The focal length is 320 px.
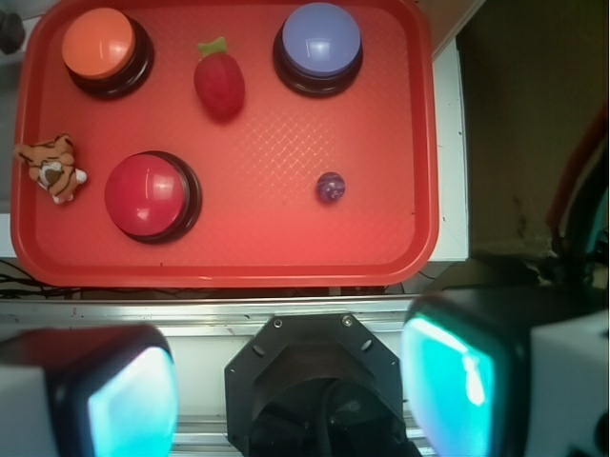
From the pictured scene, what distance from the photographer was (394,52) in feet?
1.023

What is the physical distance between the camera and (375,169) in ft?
1.007

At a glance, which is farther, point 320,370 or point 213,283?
point 213,283

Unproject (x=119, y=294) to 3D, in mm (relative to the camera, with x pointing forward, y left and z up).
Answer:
(295, 163, -59)

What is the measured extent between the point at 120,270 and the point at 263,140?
18.5cm

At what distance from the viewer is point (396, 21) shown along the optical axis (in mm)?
313

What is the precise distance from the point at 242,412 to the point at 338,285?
0.456 feet

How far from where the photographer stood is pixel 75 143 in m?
0.301

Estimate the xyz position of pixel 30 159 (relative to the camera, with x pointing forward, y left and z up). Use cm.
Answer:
(28.2, 24.9, 7.1)

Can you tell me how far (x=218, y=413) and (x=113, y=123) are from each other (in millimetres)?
299

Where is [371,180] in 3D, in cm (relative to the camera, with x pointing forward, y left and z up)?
(30.7, -8.0, 5.2)

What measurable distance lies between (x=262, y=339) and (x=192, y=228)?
123mm

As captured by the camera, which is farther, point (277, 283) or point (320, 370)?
point (277, 283)

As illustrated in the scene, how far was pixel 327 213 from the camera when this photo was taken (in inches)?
11.98

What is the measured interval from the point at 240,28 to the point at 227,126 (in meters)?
0.105

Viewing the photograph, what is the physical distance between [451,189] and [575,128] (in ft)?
0.377

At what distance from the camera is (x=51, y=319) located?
0.932ft

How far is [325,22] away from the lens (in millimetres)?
277

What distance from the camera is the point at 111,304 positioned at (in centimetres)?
28.6

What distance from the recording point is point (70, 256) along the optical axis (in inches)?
11.68
